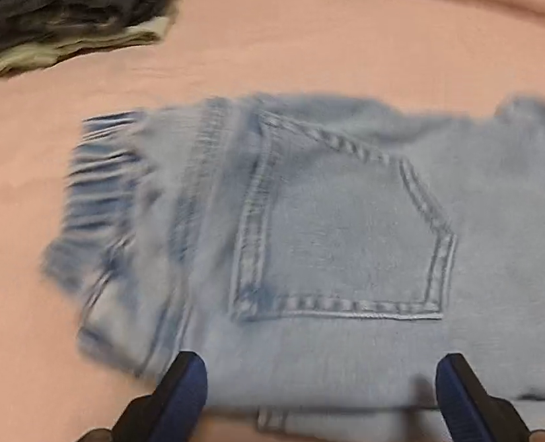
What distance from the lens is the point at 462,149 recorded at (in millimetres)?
211

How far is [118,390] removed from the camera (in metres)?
0.143

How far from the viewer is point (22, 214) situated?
8.19 inches

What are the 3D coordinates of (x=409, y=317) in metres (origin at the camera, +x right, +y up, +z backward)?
(0.053, -0.038, -0.149)

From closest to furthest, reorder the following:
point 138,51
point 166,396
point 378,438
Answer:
1. point 166,396
2. point 378,438
3. point 138,51

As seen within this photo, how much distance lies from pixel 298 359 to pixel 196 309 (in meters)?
0.042

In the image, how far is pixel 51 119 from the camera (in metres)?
0.274

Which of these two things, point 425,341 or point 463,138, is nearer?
point 425,341

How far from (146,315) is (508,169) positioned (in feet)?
0.671

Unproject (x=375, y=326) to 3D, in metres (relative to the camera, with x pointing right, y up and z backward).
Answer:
(0.039, -0.040, -0.146)

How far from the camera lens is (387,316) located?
14.9cm

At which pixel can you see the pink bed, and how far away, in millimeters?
(391,22), 401 millimeters

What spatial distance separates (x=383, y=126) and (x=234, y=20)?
260 millimetres

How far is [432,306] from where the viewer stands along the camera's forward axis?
0.153 m

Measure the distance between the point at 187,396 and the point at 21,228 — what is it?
16.6 centimetres

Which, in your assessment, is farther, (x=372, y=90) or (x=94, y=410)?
(x=372, y=90)

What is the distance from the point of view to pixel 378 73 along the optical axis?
0.314 metres

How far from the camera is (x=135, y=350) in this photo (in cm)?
14.1
